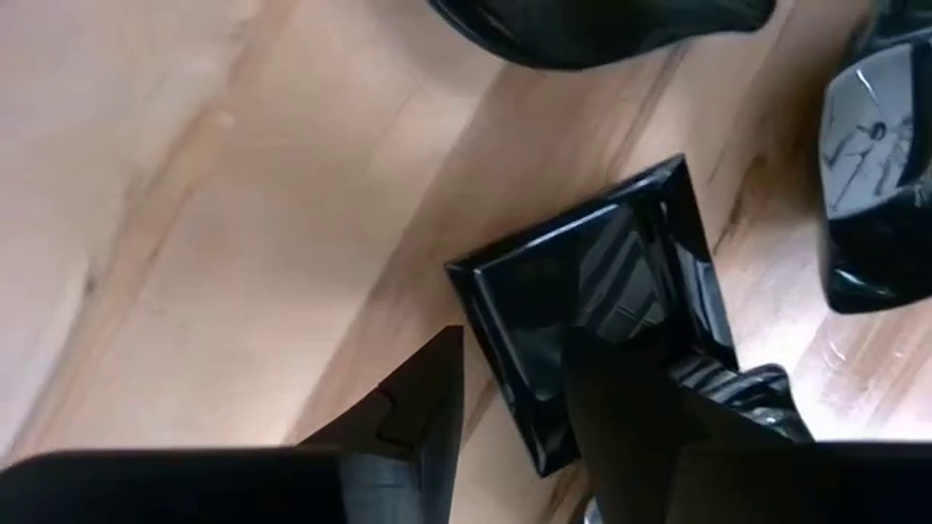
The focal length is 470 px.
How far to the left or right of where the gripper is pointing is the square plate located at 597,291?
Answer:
Right by 19 mm
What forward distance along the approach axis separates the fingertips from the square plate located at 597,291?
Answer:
~9 mm
